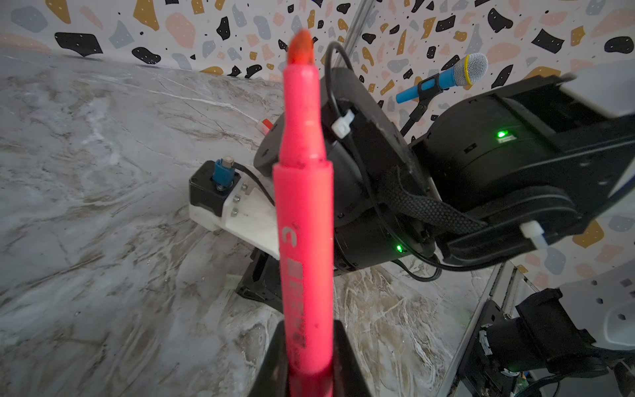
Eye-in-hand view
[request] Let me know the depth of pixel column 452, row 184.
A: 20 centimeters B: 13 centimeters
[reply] B
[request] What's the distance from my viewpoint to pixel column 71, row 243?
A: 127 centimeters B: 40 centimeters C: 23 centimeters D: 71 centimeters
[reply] C
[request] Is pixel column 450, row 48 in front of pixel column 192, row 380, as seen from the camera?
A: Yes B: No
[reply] B
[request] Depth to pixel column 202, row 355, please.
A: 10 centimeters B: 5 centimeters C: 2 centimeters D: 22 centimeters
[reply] D
